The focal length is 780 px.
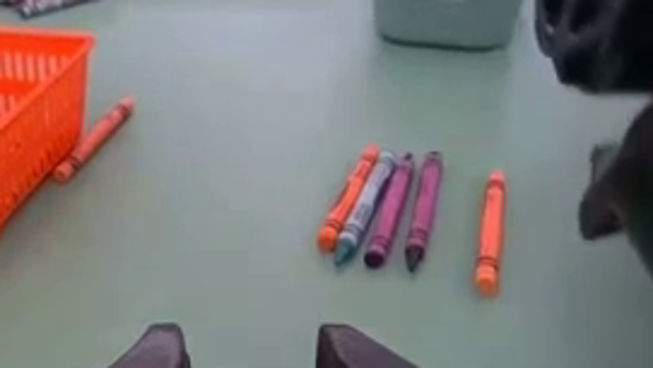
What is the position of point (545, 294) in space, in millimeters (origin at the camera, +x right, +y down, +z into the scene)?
(83, 44, 323)

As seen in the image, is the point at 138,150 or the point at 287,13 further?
the point at 287,13

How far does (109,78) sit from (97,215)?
0.152m

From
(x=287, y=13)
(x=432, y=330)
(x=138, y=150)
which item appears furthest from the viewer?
(x=287, y=13)

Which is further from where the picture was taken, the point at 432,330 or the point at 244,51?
the point at 244,51

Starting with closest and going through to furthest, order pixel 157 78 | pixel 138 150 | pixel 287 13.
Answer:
pixel 138 150 → pixel 157 78 → pixel 287 13

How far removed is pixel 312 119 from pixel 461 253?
0.135m

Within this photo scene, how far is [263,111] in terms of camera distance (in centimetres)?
44.8

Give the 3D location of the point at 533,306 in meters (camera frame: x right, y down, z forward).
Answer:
(0.077, 0.048, 0.317)

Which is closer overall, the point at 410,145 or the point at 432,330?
the point at 432,330

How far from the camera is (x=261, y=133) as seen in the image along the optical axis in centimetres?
42.9

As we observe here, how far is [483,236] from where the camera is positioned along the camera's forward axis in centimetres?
34.5

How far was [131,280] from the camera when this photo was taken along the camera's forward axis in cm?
32.0

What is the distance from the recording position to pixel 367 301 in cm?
31.5

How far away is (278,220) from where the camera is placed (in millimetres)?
361

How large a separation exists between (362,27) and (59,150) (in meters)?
0.243

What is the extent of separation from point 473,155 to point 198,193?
139mm

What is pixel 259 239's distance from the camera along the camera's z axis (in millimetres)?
348

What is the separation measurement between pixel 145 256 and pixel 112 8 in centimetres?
31.4

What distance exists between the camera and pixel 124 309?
0.999ft

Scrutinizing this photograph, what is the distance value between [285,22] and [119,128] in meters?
0.173

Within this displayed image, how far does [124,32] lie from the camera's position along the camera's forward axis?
0.550 meters

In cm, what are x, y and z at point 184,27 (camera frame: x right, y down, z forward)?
(-10.3, -11.2, 55.7)
